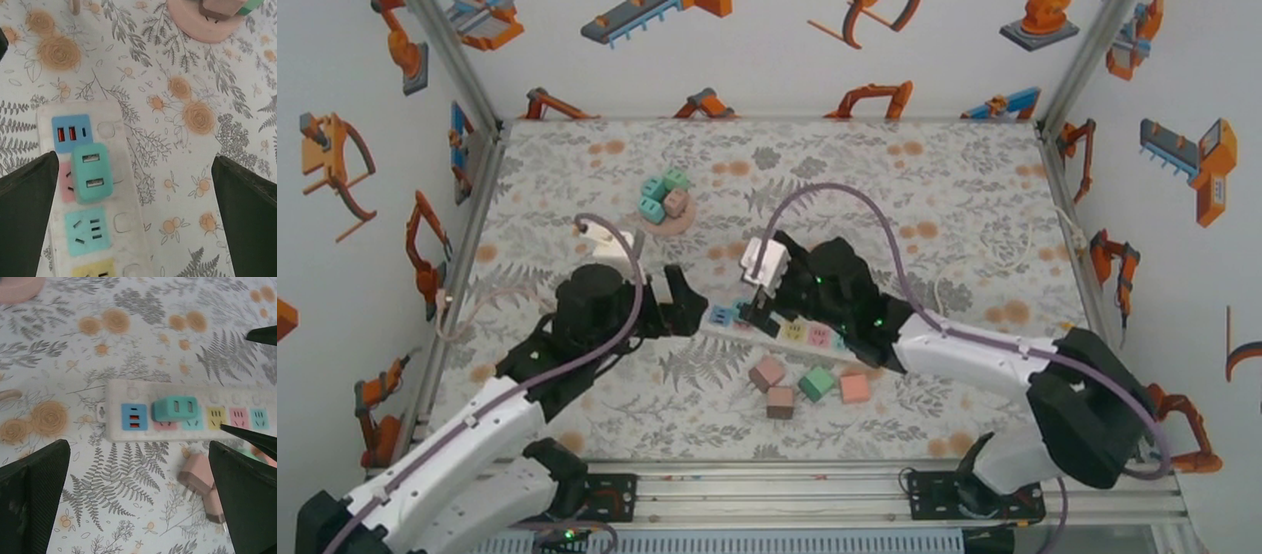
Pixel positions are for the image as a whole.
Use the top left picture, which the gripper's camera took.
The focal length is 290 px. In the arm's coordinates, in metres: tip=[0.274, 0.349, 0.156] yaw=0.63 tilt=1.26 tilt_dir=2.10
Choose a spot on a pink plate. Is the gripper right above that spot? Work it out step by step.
Pink plate: pixel (190, 20)
Where the gripper would land: (107, 184)
Error right in the picture ≈ 0.103 m
Error up in the picture ≈ 0.214 m
Picture right, in the arm's axes = (cos(yaw), sin(yaw)) = (cos(0.63), sin(0.63)) = (0.808, 0.589)
Picture up, in the arm's axes = (-sin(yaw), cos(yaw)) = (-0.589, 0.808)
Move = error right × picture right + error up × picture up = 0.103 × (0.808, 0.589) + 0.214 × (-0.589, 0.808) = (-0.043, 0.234) m
Goal = tip + move = (0.274, 0.349) + (-0.043, 0.234) = (0.231, 0.583) m
Length of the move = √((-0.043)² + 0.234²) = 0.238 m
Lined up (within 0.02 m)? 0.238 ≥ 0.02, so no
